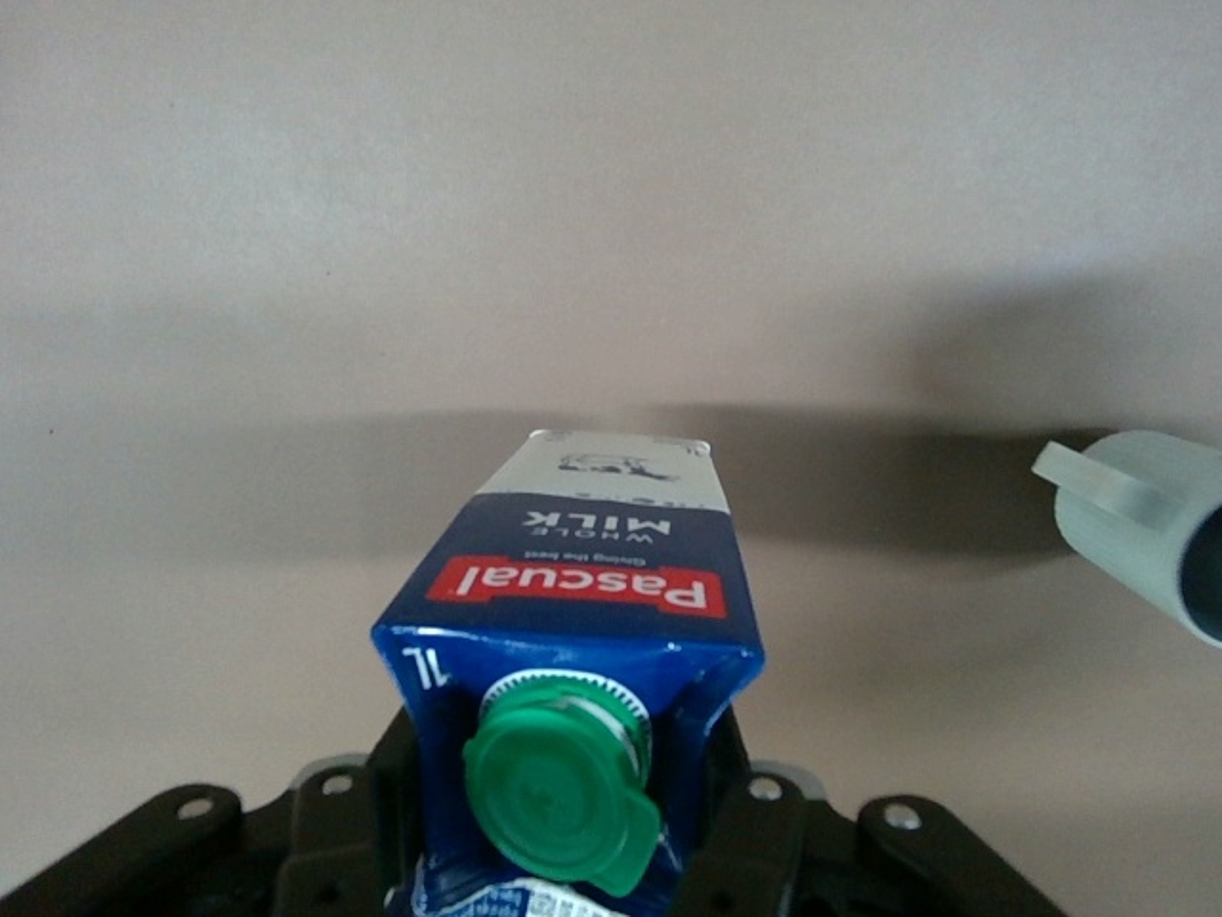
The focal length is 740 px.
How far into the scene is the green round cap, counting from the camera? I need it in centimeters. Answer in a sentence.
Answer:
The green round cap is at a depth of 12.1 centimetres.
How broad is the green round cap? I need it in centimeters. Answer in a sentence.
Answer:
In reality, the green round cap is 3.2 centimetres wide.
